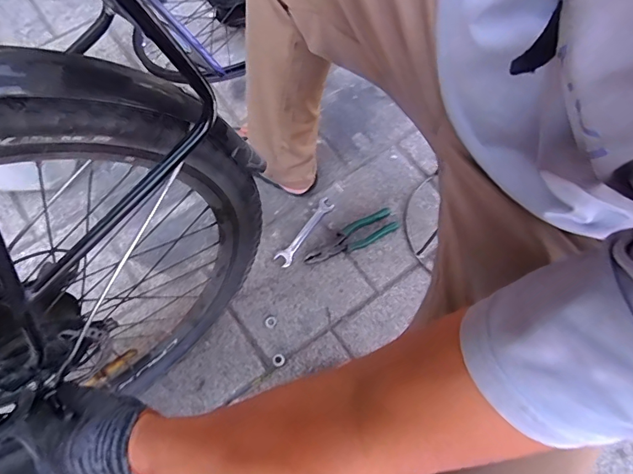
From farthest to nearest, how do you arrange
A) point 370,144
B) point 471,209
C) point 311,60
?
point 370,144, point 311,60, point 471,209

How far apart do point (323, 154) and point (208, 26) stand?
424 millimetres

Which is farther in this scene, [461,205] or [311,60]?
[311,60]

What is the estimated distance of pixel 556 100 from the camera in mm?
288

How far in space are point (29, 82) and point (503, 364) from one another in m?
0.343

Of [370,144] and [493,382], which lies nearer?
[493,382]

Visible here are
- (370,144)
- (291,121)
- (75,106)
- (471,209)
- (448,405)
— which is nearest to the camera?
(448,405)

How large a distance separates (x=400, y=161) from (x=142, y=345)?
2.136 feet

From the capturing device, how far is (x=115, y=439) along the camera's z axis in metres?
0.401

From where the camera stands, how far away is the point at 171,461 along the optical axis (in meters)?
0.376

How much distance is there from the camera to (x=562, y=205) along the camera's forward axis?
0.380 meters

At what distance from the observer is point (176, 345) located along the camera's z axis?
0.759 meters

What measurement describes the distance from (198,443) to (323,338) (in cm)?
46.7

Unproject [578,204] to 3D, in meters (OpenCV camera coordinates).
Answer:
(0.222, -0.028, 0.378)

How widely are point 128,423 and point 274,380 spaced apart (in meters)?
0.403

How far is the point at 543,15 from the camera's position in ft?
0.873

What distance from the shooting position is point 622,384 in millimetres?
190

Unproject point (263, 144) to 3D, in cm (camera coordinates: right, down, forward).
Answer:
(-10.2, -17.8, 83.4)

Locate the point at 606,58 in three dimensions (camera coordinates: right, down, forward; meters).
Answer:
(0.121, -0.075, 0.186)

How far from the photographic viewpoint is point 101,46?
106.2 centimetres

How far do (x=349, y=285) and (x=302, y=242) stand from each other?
0.128m

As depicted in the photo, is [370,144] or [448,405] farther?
[370,144]

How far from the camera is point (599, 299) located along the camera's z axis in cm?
19.1
